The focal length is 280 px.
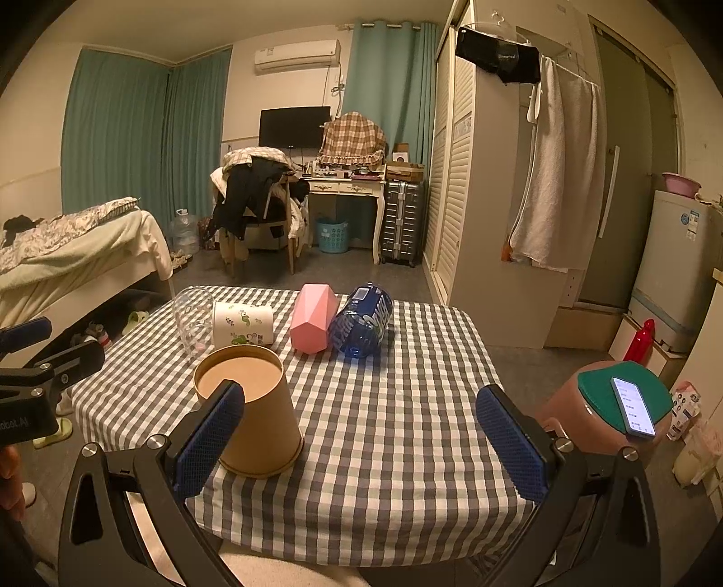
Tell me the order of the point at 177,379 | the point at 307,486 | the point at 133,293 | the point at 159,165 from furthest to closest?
the point at 159,165 > the point at 133,293 > the point at 177,379 > the point at 307,486

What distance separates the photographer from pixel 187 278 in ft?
6.150

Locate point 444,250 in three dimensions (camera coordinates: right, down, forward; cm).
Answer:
(53.5, -34.5, 173.4)

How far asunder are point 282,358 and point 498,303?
114.5 centimetres

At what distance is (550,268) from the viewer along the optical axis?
43.44 inches

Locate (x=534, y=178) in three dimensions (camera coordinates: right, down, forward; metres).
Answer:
(0.735, -0.534, 0.933)

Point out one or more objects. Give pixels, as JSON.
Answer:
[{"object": "phone", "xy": [633, 407]}]

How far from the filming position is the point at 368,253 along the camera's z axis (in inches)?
103.07

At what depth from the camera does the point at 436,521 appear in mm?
167

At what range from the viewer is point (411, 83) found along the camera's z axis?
6.551 ft

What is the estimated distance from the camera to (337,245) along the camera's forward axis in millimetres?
2544

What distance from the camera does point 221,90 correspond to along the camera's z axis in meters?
2.198

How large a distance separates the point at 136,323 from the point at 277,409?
1.570 metres

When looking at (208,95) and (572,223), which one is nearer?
(572,223)

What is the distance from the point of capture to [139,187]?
7.591ft

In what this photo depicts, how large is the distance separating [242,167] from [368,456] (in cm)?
167.8

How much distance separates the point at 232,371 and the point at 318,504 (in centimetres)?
12.8

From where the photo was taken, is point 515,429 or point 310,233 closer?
point 515,429
